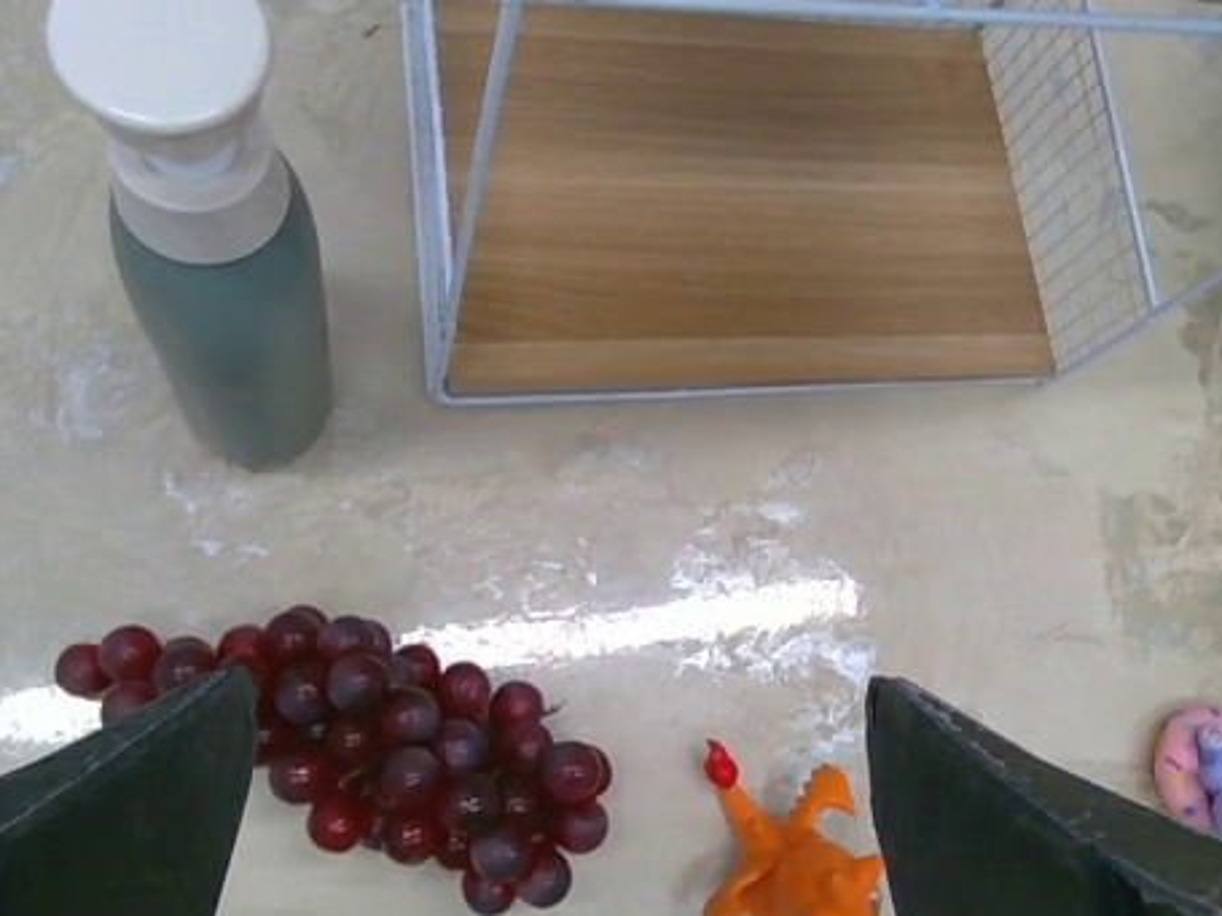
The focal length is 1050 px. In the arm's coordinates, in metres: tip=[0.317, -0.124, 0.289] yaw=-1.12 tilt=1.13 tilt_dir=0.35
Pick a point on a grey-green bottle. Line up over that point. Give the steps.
Grey-green bottle: at (157, 33)
Going straight down, the gripper lands at: (449, 767)
Offset right in the picture ≈ -0.082 m
Offset up in the picture ≈ 0.152 m
Picture right, in the arm's axes = (cos(yaw), sin(yaw)) = (cos(-1.12), sin(-1.12)) = (0.436, -0.900)
Picture up, in the arm's axes = (-sin(yaw), cos(yaw)) = (0.900, 0.436)
Move = offset right · picture right + offset up · picture up = -0.082 · (0.436, -0.900) + 0.152 · (0.900, 0.436) = (0.101, 0.140) m
New position = tip + move = (0.317, -0.124) + (0.101, 0.140) = (0.418, 0.016) m
Distance to move = √(0.101² + 0.140²) = 0.173 m
Lined up already (within 0.02 m)? 0.173 ≥ 0.02, so no
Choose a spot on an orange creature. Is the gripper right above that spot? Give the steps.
Orange creature: at (801, 885)
Going straight down, the gripper lands at: (449, 767)
Offset right in the picture ≈ 0.131 m
Offset up in the picture ≈ -0.040 m
Picture right, in the arm's axes = (cos(yaw), sin(yaw)) = (cos(-1.12), sin(-1.12)) = (0.436, -0.900)
Picture up, in the arm's axes = (-sin(yaw), cos(yaw)) = (0.900, 0.436)
Move = offset right · picture right + offset up · picture up = 0.131 · (0.436, -0.900) + (-0.040) · (0.900, 0.436) = (0.021, -0.135) m
New position = tip + move = (0.317, -0.124) + (0.021, -0.135) = (0.338, -0.259) m
Distance to move = √(0.021² + (-0.135)²) = 0.137 m
Lined up (within 0.02 m)? 0.137 ≥ 0.02, so no
